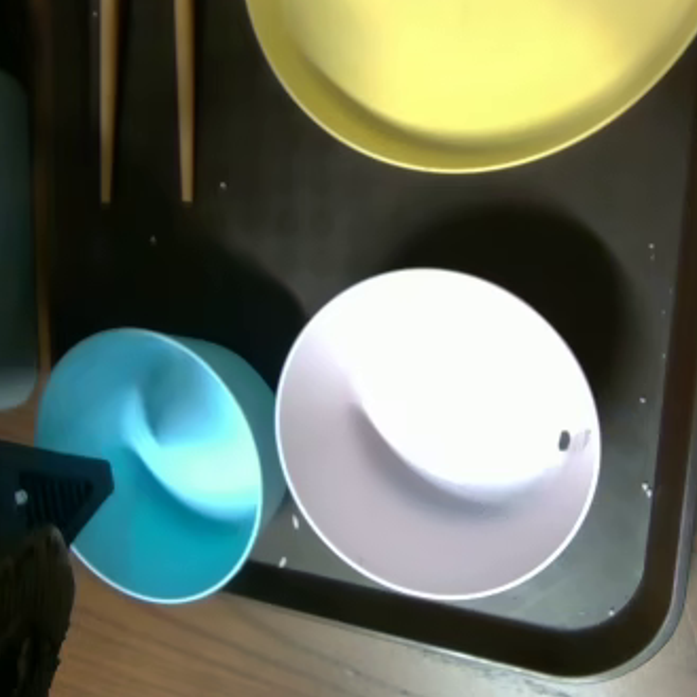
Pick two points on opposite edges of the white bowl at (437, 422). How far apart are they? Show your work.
Physical size ≈ 12.0 cm
Edges: (437, 270), (437, 598)
Size in the image = 598 - 270 = 328 px
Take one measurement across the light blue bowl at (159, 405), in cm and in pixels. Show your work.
Physical size ≈ 11.9 cm
Edges: (142, 330), (179, 601)
Size in the image = sqrt((179 - 142)^2 + (601 - 330)^2) = 274 px
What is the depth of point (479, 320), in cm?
27.3
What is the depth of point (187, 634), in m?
0.358
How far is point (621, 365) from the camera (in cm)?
26.3
